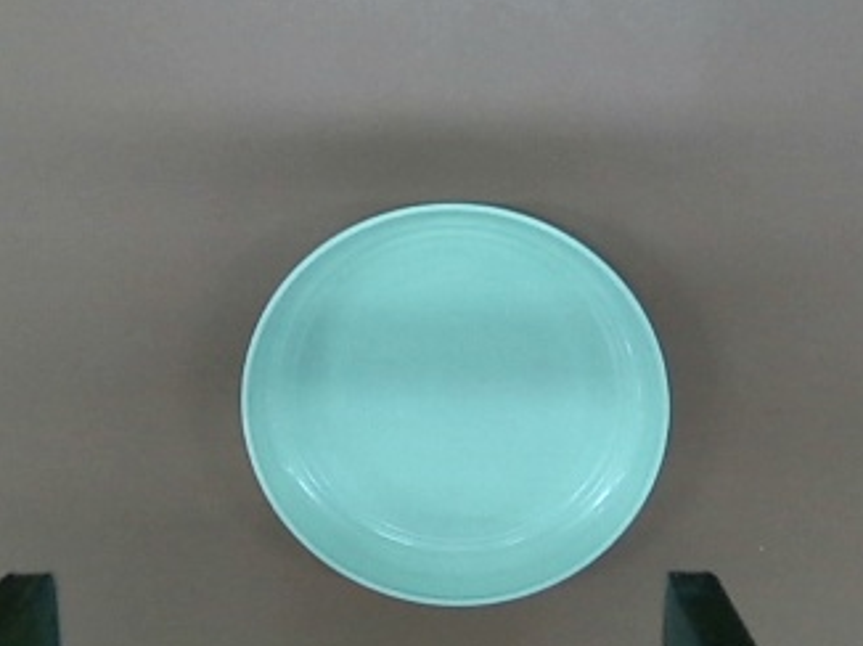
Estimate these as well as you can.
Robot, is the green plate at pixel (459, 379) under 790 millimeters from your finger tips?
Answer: yes
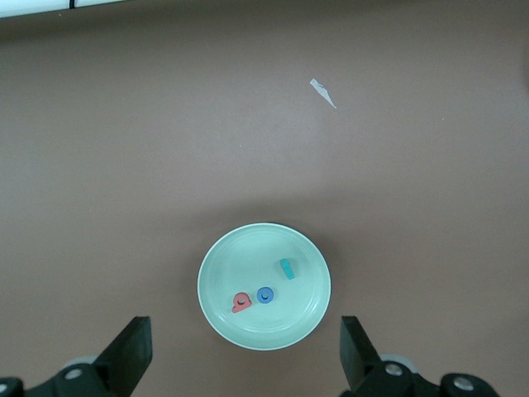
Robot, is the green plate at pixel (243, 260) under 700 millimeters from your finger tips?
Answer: yes
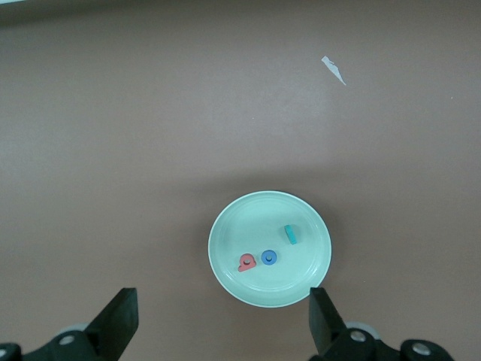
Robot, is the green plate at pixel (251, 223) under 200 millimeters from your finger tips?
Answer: no
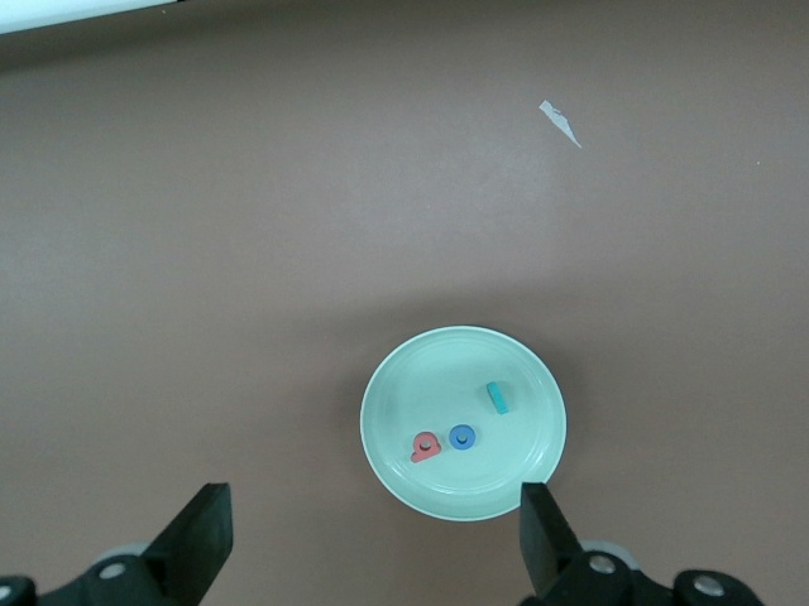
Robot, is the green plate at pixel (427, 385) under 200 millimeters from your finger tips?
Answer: no
